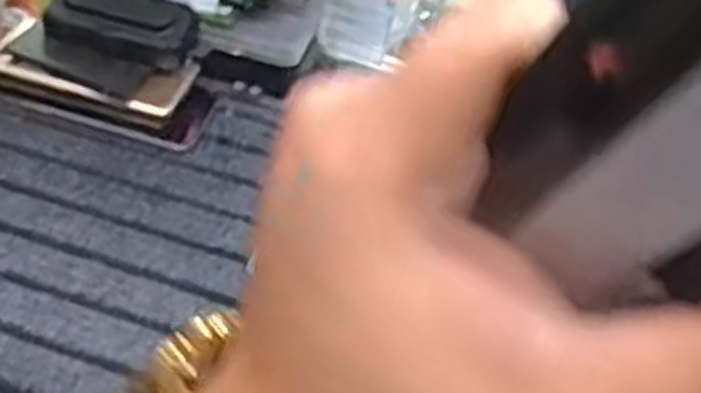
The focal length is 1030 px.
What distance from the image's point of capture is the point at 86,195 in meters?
0.641

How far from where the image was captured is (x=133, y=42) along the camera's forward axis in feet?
2.244

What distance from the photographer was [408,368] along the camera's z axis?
0.212 metres

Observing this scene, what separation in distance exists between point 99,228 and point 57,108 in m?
0.113

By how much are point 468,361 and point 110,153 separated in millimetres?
496

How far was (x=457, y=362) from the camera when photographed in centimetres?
21.0

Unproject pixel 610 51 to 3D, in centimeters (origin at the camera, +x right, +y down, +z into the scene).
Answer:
(4.3, -2.5, 17.9)

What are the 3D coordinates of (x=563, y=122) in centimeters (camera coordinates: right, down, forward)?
(3.9, -1.4, 19.8)

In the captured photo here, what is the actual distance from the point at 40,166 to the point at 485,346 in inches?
19.76

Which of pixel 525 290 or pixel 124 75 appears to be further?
pixel 124 75

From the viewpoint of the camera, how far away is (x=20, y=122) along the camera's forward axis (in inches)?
26.74

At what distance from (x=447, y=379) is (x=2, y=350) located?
1.274 feet

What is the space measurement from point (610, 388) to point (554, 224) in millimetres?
33

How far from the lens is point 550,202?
0.695 feet

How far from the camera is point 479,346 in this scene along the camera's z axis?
0.684 ft

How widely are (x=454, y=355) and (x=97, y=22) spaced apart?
1.774 feet

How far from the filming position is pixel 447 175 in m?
0.208

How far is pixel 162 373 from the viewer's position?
10.16 inches

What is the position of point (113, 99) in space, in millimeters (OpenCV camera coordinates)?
(-161, -66, 683)
